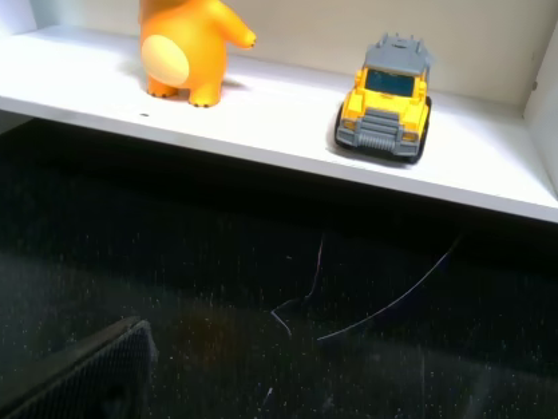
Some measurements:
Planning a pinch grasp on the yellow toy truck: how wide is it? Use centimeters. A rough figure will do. I'd put it at 5 centimetres.
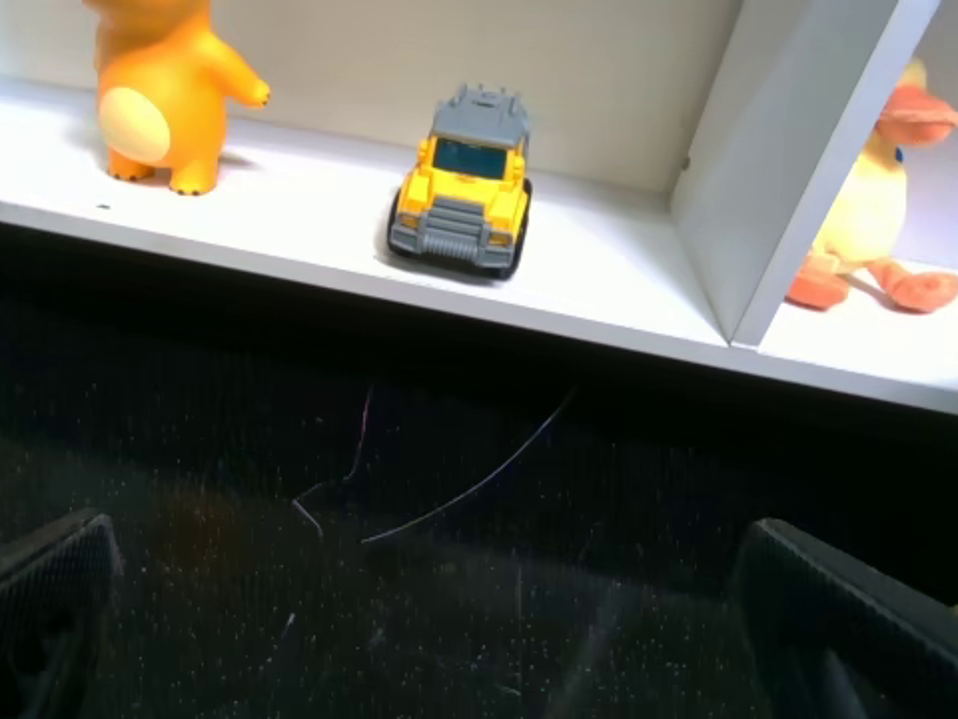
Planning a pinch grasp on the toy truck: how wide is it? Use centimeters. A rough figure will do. I'd put it at 5 centimetres.
